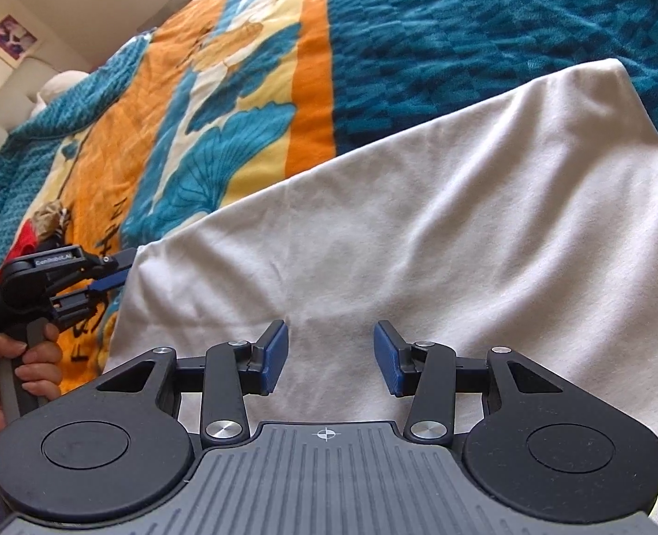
### How far away from the viewer does point (70, 235) sit? (in centimeters) Digits only.
55.3

### Compute the depth of point (614, 145) in camera coordinates. (in centimeters) Digits only.
12.6

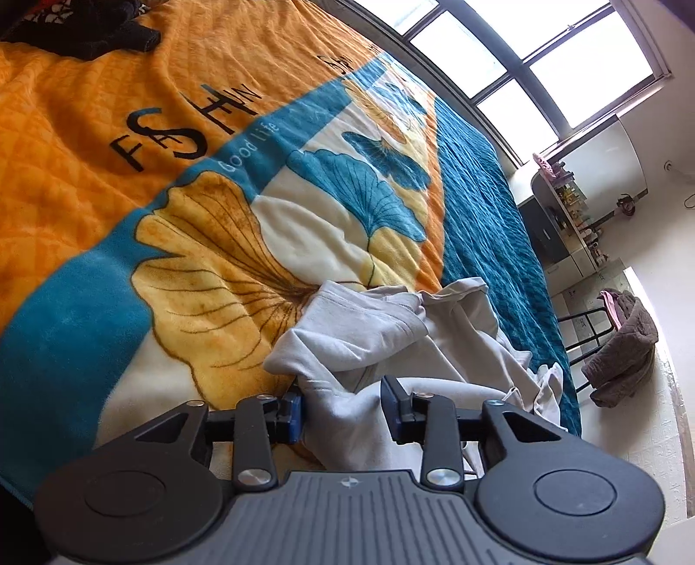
### How far away from the viewer does point (358, 206) sit? (in centimeters) Digits only.
37.1

### Compute the depth of point (600, 214) in camera coordinates. (in centimeters) Digits only.
202.2

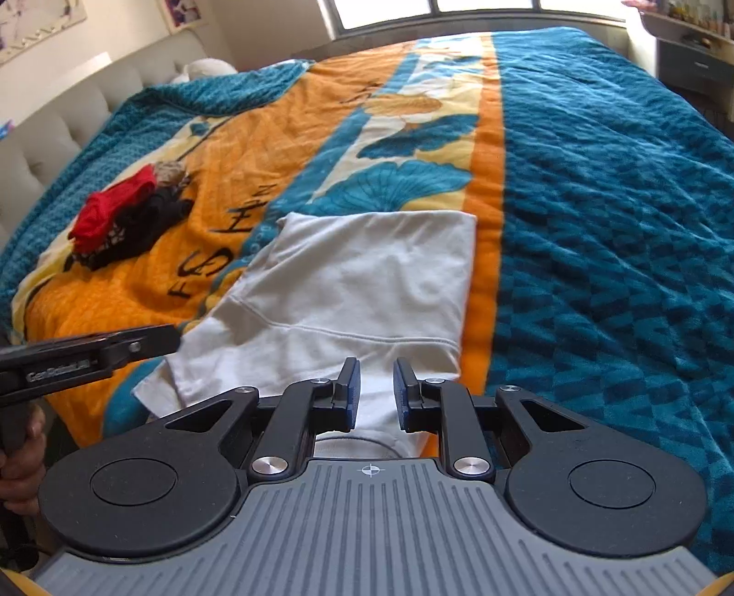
### How far away from the viewer does point (91, 183) sit? (in centimeters) Digits only.
82.3

### Compute the depth of point (97, 322) in camera coordinates. (in centimeters) Digits only.
31.6

